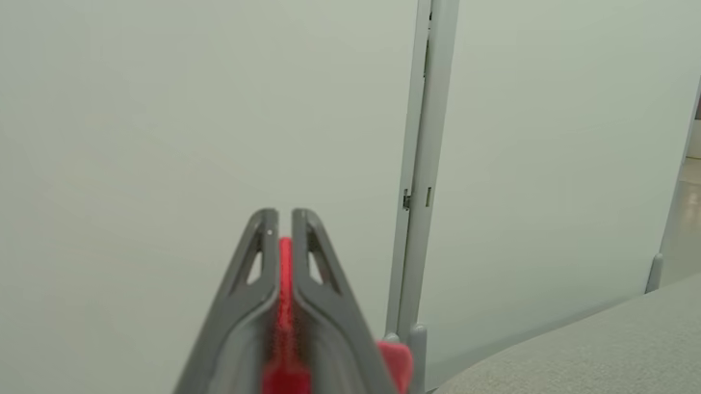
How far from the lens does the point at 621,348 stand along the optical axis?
0.628 meters

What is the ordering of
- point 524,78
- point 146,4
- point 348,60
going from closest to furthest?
point 146,4
point 348,60
point 524,78

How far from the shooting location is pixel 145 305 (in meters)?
0.548

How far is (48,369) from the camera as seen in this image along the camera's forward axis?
1.605 feet

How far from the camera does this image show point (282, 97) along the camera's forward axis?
60.3 cm

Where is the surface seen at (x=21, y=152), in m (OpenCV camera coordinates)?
(-0.328, -0.045, 0.422)

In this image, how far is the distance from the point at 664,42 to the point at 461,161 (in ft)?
2.133

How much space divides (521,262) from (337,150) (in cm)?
54.4

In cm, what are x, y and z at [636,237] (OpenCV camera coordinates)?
(72.0, 10.2, 130.4)

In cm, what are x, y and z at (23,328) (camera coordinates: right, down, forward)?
(-35.7, 14.7, 46.2)

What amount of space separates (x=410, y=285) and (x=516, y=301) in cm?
32.4

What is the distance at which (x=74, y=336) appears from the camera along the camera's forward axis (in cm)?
50.1

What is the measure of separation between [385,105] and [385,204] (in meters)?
0.157

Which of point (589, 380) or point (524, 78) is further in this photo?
point (524, 78)

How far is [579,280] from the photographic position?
1.187 m

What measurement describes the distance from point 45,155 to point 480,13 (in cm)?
67.1

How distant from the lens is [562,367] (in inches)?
22.81

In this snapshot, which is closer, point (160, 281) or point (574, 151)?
point (160, 281)

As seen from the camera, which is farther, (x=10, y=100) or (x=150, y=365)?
(x=150, y=365)

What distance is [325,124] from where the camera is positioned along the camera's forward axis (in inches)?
25.90

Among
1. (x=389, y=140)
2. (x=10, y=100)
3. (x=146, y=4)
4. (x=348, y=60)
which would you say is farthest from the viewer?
(x=389, y=140)

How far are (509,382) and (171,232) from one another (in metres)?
0.427

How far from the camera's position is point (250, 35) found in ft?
1.813
